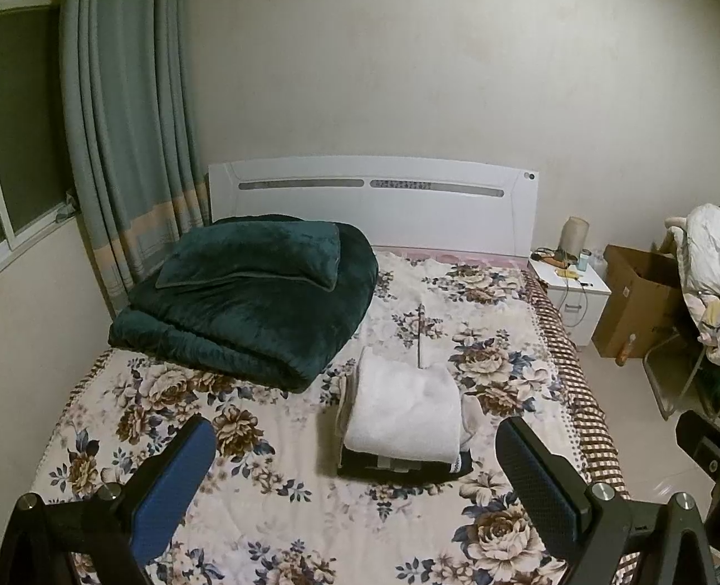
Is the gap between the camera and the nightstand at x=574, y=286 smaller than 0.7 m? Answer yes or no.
No.
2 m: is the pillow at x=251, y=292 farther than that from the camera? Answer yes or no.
No.
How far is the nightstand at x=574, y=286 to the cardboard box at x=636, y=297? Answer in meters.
About 0.44 m.
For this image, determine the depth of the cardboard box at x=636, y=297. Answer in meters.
About 1.44 m.
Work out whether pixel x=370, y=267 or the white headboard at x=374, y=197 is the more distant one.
The white headboard at x=374, y=197.
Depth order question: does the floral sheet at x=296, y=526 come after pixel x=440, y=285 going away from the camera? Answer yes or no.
No.
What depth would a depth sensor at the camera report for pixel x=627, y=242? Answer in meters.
About 1.67 m.
